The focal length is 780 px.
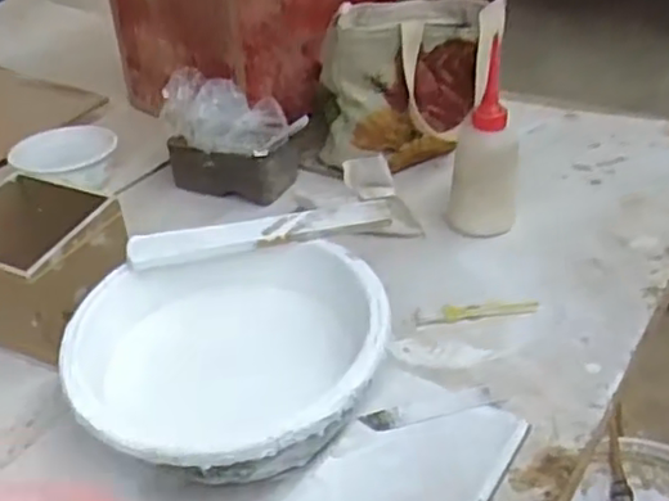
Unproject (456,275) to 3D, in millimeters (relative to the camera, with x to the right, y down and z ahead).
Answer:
(109, 23, 710)

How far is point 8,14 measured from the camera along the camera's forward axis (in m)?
1.295

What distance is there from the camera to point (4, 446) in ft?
1.844

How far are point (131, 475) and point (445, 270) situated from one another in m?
0.333

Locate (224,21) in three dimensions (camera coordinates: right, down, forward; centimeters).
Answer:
(-11.8, -24.5, 83.5)

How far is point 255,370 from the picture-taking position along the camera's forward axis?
0.571 meters

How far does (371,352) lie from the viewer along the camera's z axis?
1.623 feet

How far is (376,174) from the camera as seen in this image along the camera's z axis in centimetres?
76.0

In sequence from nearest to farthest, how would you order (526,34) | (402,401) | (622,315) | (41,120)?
(402,401) → (622,315) → (41,120) → (526,34)

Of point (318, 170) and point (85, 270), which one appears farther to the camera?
point (318, 170)

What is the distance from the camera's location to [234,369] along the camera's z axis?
1.875 feet

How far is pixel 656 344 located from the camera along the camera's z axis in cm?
139.1

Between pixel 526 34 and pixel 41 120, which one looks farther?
pixel 526 34

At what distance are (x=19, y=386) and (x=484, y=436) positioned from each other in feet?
1.198

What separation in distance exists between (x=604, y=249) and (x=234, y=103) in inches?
15.27

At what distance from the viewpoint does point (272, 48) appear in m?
0.838

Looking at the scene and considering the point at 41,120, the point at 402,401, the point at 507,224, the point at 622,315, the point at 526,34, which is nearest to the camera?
the point at 402,401

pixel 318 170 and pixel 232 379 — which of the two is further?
pixel 318 170

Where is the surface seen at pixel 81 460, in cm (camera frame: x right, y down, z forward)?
(-18.0, 15.0, 54.3)

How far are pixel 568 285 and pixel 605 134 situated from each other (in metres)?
0.286

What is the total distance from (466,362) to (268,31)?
0.422m

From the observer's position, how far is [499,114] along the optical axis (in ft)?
2.288

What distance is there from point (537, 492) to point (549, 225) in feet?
1.038
